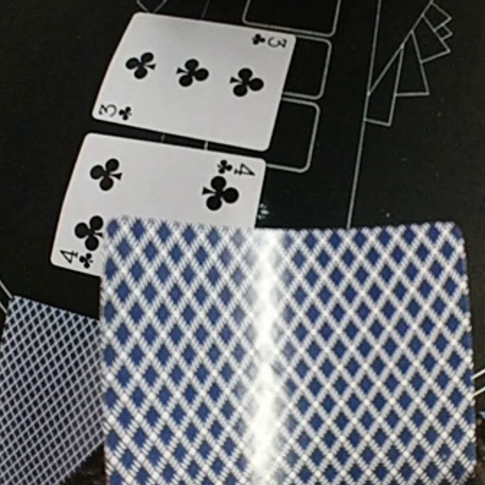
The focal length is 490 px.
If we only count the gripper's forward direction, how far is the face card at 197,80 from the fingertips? 6.0 in
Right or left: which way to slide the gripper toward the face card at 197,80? Left
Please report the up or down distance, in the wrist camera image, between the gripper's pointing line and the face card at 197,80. Up by 1.5 in
